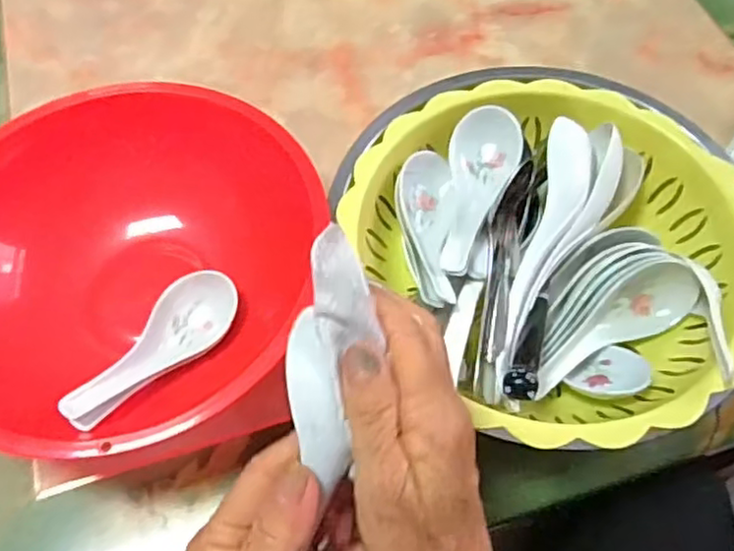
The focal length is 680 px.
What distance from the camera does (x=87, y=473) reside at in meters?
0.412

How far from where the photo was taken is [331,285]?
26.6cm

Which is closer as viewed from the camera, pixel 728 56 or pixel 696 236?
pixel 696 236

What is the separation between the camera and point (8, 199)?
0.411 meters

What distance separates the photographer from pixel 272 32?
0.596 metres

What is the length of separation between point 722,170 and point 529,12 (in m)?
0.247

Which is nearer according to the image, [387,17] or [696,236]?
[696,236]

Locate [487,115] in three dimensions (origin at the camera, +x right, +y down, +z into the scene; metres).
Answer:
(0.080, -0.106, 0.449)

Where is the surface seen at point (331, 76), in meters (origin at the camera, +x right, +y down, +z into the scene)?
(-0.030, -0.166, 0.566)

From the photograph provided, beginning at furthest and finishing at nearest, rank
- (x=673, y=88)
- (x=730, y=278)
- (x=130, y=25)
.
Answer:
(x=130, y=25), (x=673, y=88), (x=730, y=278)

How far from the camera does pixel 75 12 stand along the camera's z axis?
24.11 inches

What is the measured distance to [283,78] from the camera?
1.854 ft

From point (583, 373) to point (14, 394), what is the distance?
1.093 feet

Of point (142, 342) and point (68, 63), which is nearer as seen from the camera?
point (142, 342)

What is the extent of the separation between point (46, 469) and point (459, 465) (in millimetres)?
279

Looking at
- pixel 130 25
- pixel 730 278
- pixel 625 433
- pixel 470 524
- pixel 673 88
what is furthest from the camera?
pixel 130 25

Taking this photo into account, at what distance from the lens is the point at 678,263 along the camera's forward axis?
41.0 cm

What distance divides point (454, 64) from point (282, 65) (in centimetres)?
14.4

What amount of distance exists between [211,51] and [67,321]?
0.910 ft

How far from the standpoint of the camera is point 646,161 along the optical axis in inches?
18.09

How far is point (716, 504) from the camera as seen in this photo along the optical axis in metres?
0.454

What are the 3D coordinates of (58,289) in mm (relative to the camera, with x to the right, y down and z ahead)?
(-194, 9, 428)

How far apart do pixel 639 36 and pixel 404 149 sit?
0.875ft
